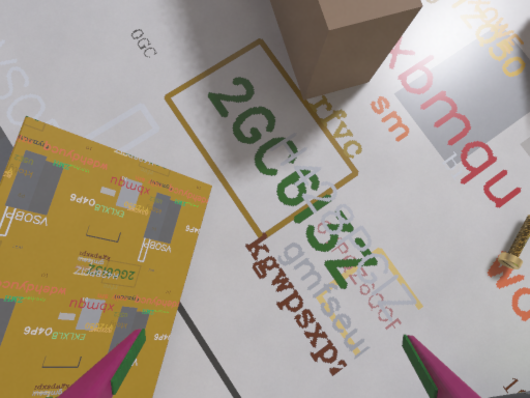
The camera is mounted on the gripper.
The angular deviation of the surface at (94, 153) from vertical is 52 degrees.
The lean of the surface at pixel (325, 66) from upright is 0 degrees.
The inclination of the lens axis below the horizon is 81 degrees.
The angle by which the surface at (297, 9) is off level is 90 degrees.
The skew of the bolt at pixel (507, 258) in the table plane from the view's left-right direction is 56 degrees.
